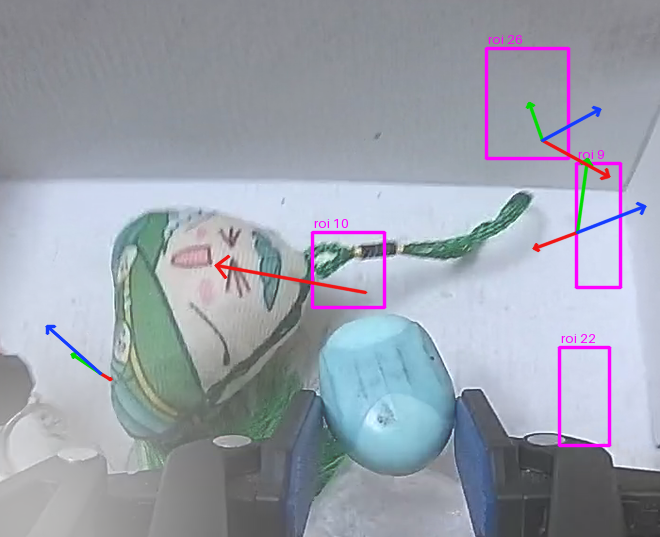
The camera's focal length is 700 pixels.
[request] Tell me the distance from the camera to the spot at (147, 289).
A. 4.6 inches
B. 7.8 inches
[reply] B
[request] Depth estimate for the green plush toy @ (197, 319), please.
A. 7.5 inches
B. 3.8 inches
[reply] A
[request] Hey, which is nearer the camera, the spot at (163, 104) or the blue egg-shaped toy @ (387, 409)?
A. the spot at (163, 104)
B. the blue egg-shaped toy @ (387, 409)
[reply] B
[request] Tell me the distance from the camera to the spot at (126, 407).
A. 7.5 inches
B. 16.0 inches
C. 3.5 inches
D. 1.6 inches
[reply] A
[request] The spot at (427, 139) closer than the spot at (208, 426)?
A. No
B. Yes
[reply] A
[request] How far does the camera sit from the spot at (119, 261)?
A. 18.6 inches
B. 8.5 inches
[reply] B
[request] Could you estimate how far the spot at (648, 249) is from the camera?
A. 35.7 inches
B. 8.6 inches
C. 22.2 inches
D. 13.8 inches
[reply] B
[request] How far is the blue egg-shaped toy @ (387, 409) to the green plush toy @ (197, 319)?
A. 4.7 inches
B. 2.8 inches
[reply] B
